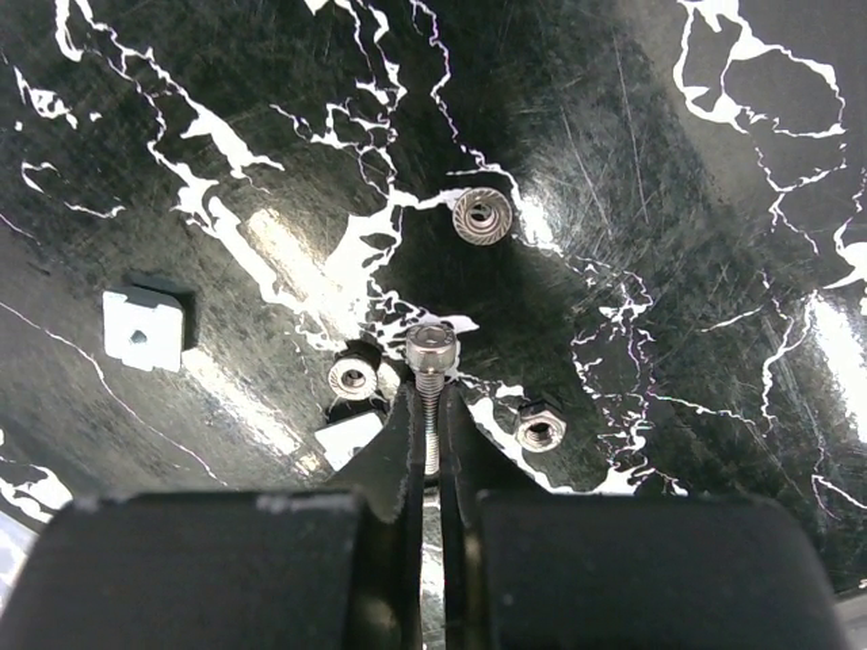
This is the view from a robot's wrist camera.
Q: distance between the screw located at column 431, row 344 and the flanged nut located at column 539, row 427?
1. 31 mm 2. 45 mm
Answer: 2
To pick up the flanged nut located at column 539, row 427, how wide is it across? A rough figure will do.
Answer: 14 mm
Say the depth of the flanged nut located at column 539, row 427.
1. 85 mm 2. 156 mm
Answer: 2
